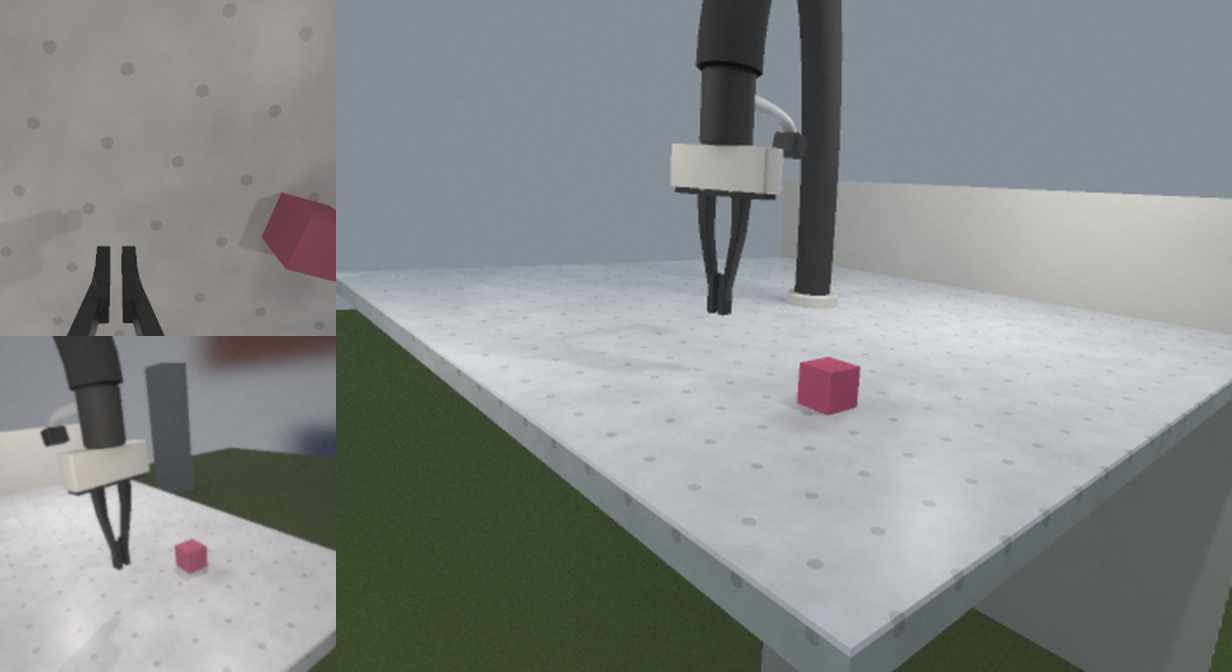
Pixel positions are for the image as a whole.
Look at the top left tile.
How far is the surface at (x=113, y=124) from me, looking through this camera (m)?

0.224 metres

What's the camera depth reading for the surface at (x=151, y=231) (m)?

0.257 metres

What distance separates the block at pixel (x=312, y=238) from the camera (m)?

0.229 metres

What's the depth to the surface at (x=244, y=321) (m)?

0.297 metres

